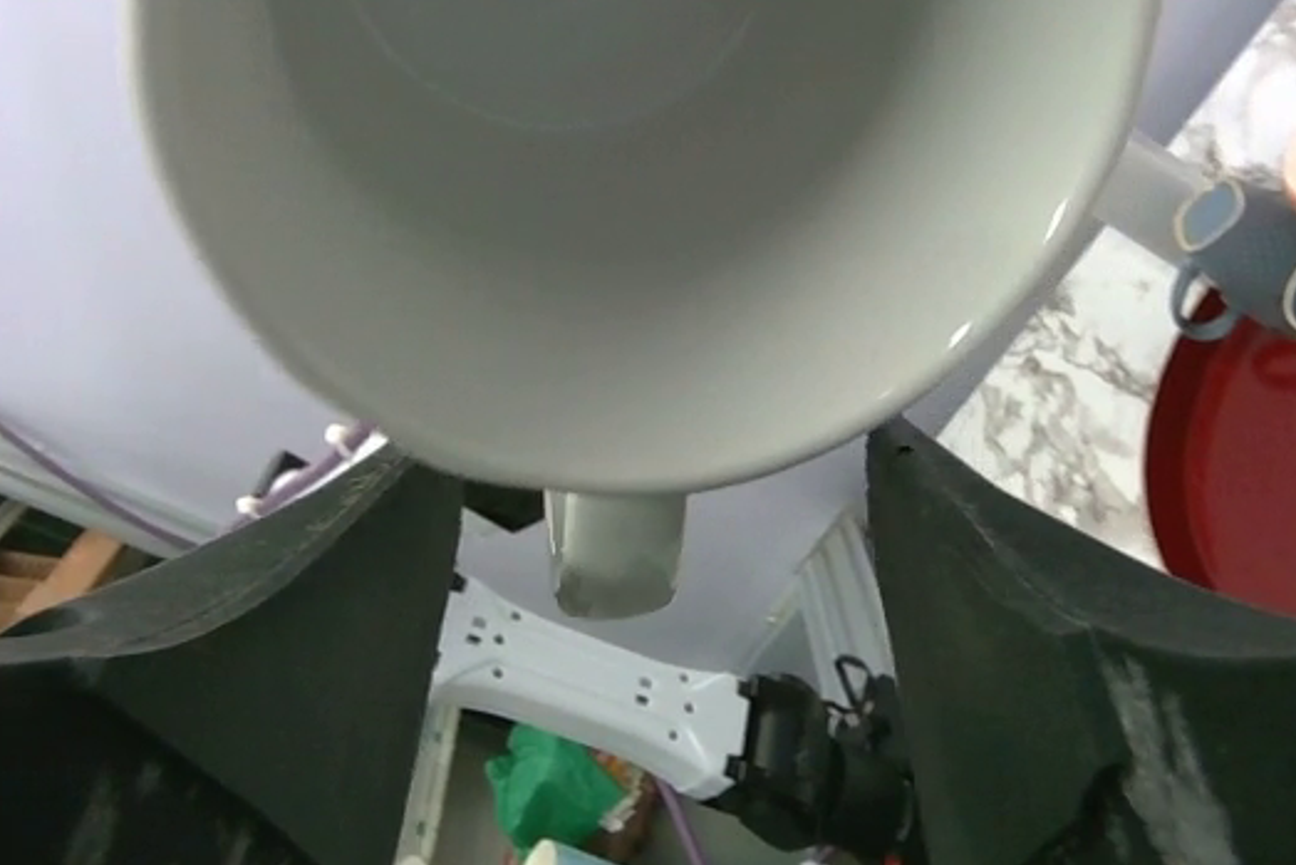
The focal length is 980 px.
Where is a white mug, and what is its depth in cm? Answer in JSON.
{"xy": [633, 78], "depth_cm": 14.9}
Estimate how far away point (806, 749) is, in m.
0.59
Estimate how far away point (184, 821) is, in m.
0.07
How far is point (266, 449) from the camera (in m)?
0.83
